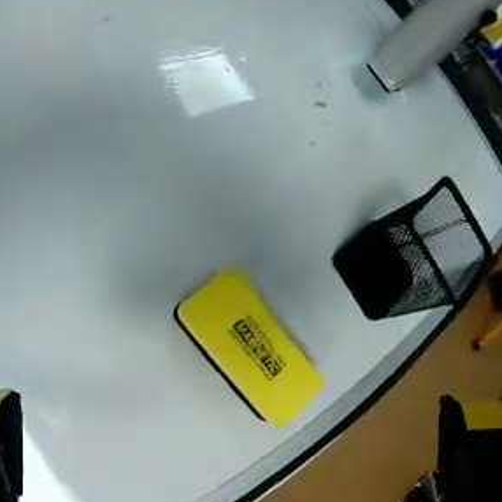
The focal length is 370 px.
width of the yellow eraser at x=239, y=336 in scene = 52 mm.
